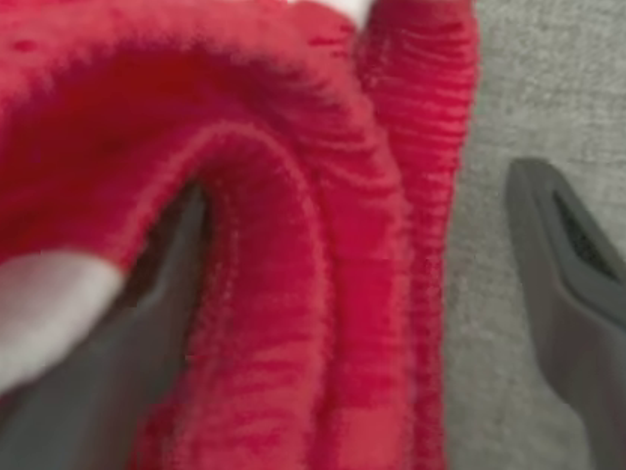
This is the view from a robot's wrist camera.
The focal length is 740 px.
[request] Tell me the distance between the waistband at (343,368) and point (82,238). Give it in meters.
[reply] Approximately 0.034m
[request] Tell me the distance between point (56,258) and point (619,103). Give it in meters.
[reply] Approximately 0.072m
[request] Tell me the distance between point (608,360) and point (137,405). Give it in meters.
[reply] Approximately 0.049m
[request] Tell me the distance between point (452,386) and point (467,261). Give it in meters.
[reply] Approximately 0.015m
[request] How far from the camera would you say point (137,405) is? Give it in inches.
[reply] Approximately 3.3in
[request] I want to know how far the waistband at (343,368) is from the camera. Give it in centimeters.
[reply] Approximately 9.1cm
